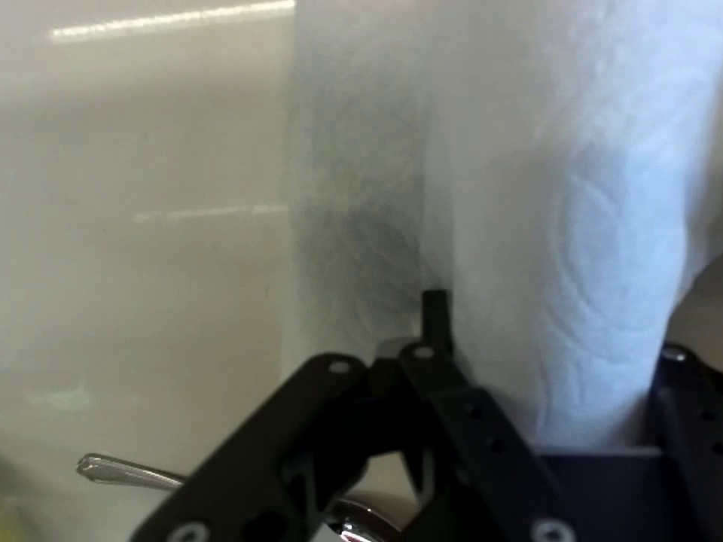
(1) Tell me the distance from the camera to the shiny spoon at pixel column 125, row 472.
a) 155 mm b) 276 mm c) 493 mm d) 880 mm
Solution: b)
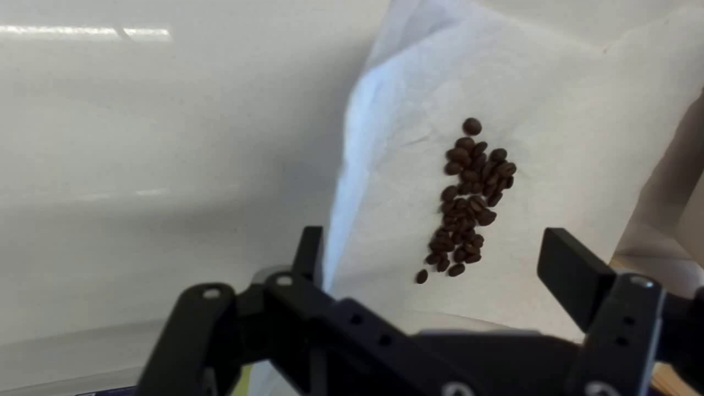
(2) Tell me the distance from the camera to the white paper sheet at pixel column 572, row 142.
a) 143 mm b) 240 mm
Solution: b)
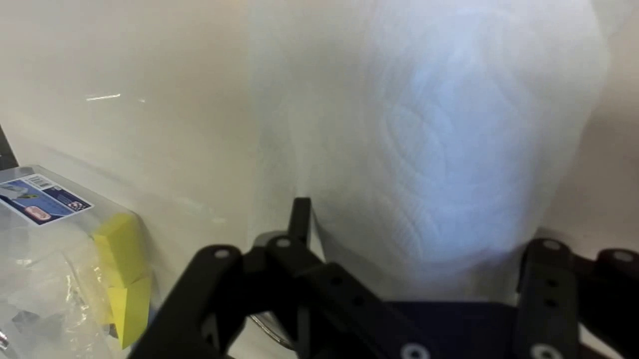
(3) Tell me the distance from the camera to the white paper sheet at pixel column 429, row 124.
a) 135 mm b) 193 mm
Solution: a)
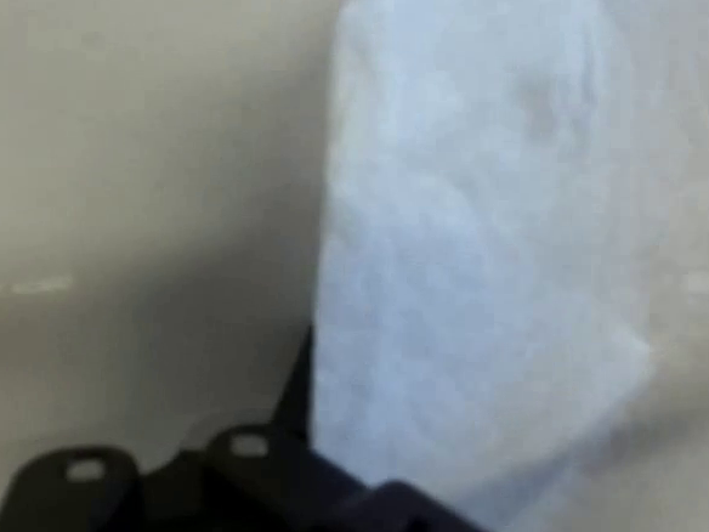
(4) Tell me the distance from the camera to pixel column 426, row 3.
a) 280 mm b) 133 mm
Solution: b)
